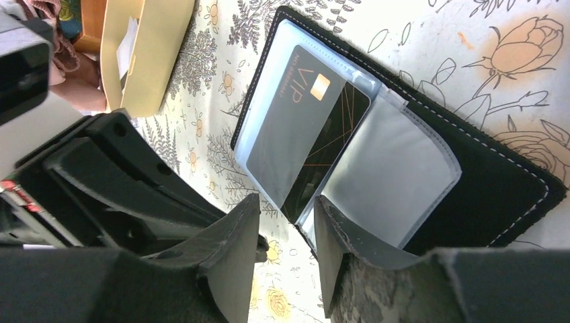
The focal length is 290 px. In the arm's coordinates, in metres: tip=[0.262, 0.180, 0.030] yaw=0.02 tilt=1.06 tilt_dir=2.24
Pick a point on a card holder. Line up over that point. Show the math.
Card holder: at (505, 192)
Spot straight below the gripper: (304, 196)
Gap right in the image ≈ 0.088 m
Gap up in the image ≈ 0.013 m
Image right, in the arm's axes = (cos(yaw), sin(yaw)) = (cos(0.02), sin(0.02)) = (1.000, 0.020)
Image up, in the arm's axes = (-sin(yaw), cos(yaw)) = (-0.020, 1.000)
Move = gap right * image right + gap up * image up = 0.088 * (1.000, 0.020) + 0.013 * (-0.020, 1.000) = (0.088, 0.015) m
New position = tip + move = (0.262, 0.180) + (0.088, 0.015) = (0.350, 0.195) m
Distance to move = sqrt(0.088^2 + 0.015^2) = 0.089 m
Already lined up (within 0.02 m)? 0.089 >= 0.02, so no
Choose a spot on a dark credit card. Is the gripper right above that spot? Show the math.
Dark credit card: at (317, 108)
Spot straight below the gripper: (304, 196)
Gap right in the image ≈ 0.011 m
Gap up in the image ≈ 0.046 m
Image right, in the arm's axes = (cos(yaw), sin(yaw)) = (cos(0.02), sin(0.02)) = (1.000, 0.020)
Image up, in the arm's axes = (-sin(yaw), cos(yaw)) = (-0.020, 1.000)
Move = gap right * image right + gap up * image up = 0.011 * (1.000, 0.020) + 0.046 * (-0.020, 1.000) = (0.010, 0.046) m
New position = tip + move = (0.262, 0.180) + (0.010, 0.046) = (0.272, 0.226) m
Distance to move = sqrt(0.010^2 + 0.046^2) = 0.047 m
Lined up (within 0.02 m)? 0.047 >= 0.02, so no
